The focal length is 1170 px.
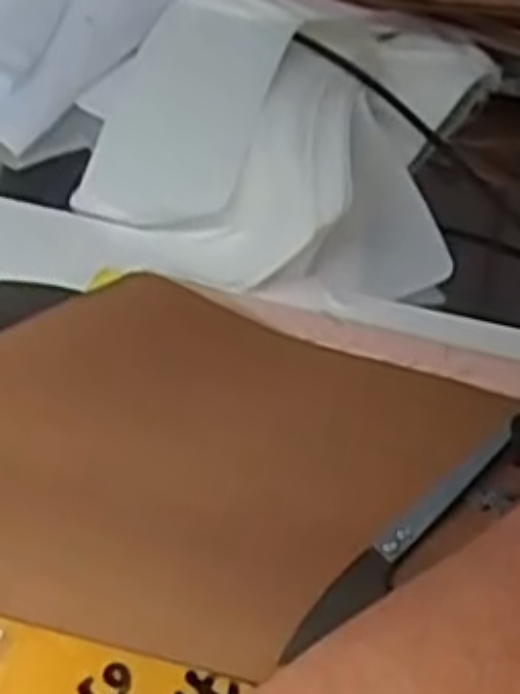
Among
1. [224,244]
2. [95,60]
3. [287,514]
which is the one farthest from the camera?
[95,60]

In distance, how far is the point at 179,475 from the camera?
286 millimetres

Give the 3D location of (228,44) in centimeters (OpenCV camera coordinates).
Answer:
(-0.9, -8.9, 35.2)

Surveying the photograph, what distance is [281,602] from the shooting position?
0.267m

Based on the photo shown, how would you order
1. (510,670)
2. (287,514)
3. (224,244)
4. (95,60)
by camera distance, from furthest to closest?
(95,60) → (224,244) → (287,514) → (510,670)

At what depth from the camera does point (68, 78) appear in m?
0.360

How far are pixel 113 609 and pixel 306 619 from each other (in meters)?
0.044

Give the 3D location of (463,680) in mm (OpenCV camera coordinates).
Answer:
(34, 56, 193)

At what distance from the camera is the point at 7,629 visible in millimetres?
254

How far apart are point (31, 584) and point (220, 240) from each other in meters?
0.111

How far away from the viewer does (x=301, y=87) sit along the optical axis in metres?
0.342

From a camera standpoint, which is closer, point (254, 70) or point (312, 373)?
point (312, 373)

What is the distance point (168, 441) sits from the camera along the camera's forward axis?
0.952 ft

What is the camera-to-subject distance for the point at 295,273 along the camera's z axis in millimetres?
322

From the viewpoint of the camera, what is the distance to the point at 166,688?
9.72 inches

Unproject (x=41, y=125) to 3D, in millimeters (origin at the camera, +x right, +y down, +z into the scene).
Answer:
(-66, -66, 358)

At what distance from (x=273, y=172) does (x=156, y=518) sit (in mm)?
101

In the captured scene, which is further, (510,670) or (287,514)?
(287,514)

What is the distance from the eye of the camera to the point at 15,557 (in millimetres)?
270

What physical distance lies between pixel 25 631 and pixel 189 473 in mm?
57

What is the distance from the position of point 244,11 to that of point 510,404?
0.146 meters

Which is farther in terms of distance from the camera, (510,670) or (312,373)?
(312,373)

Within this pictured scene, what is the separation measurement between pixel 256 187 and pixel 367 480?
8.8cm
